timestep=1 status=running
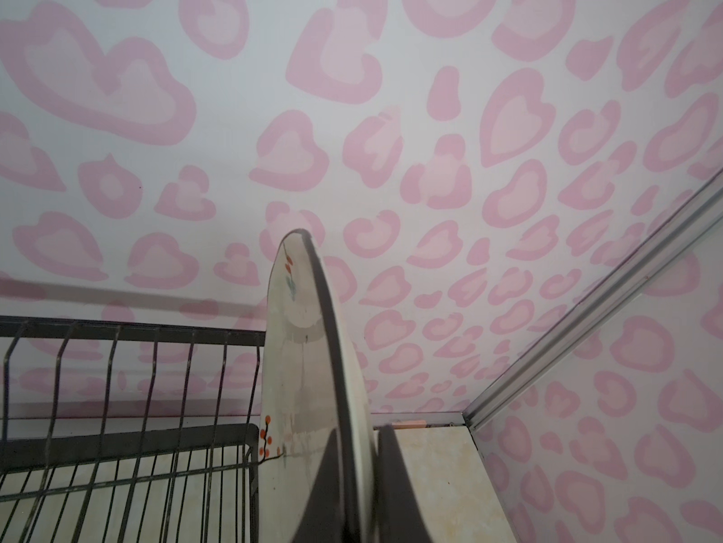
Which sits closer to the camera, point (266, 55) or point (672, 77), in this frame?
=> Point (266, 55)
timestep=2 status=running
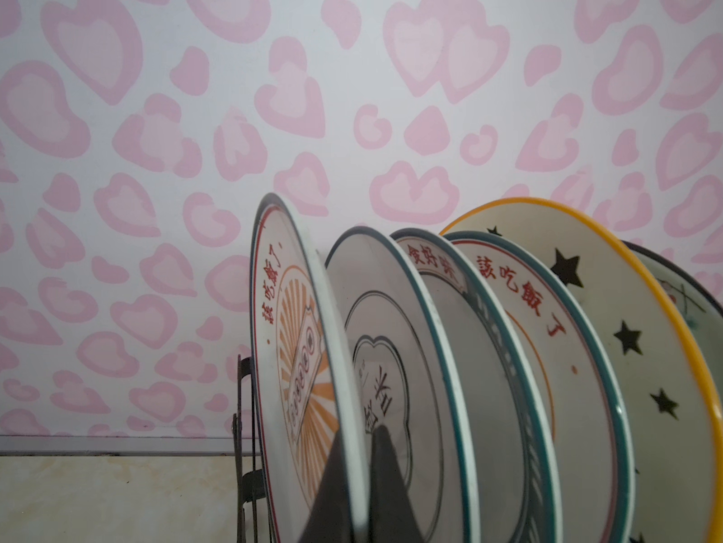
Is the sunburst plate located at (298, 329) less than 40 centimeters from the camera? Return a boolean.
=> True
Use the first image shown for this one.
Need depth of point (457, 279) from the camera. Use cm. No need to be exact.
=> 38 centimeters
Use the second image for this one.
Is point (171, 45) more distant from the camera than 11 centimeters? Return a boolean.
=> True
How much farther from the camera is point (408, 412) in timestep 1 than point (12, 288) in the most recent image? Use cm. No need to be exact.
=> 24 centimeters
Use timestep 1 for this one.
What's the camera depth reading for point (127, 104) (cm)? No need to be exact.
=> 20 centimeters
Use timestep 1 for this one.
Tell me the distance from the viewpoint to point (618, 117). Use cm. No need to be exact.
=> 29 centimeters
